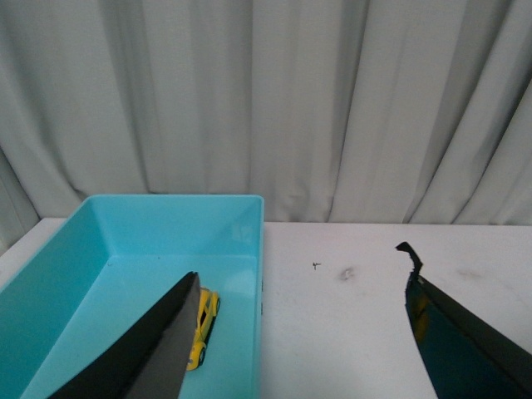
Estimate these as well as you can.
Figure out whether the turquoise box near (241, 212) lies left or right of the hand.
Left.
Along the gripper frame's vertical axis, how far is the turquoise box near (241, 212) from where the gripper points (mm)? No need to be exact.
Down: 170 mm.
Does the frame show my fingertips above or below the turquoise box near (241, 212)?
Below.
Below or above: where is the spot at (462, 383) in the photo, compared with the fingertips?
Below.
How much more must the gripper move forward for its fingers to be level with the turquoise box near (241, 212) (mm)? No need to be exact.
315 mm.
